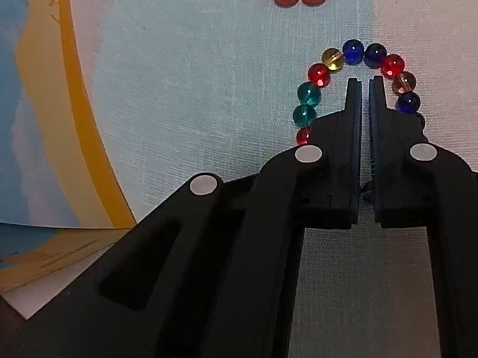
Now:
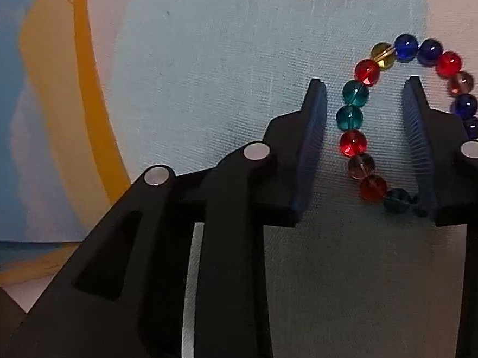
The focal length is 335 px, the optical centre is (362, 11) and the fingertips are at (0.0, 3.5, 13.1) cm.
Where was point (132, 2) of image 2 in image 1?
[112, 19]
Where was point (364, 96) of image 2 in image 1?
[317, 96]
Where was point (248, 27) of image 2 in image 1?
[214, 37]
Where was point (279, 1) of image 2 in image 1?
[240, 14]
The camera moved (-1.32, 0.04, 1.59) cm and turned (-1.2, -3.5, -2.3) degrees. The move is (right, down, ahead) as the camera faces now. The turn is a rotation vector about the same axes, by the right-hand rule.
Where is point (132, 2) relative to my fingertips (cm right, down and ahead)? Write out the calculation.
In image 1: (112, 19)
Lens distortion: too large to triangulate
Depth by eye ~ 14.2 cm
Right of the camera ~ -11.8 cm
Down from the camera ~ -0.5 cm
From the fingertips = (right, down, depth) - fingertips = (-11.8, -0.5, 14.2) - (0.0, 3.5, 13.1) = (-11.8, -4.0, 1.1) cm
If I closed now, would that point be between the fingertips? no
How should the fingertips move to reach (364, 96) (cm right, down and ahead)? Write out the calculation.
In image 1: (317, 96)
Lens distortion: too large to triangulate
Depth by eye ~ 12.2 cm
Right of the camera = (x - centre x) * depth / focal length = (364 - 362) * 12.2 / 335 = 0.1 cm
Down from the camera = (y - centre y) * depth / focal length = (96 - 11) * 12.2 / 335 = 3.1 cm
From the fingertips = (right, down, depth) - fingertips = (0.1, 3.1, 12.2) - (0.0, 3.5, 13.1) = (0.1, -0.4, -0.9) cm
If I closed now, would that point be between the fingertips? yes
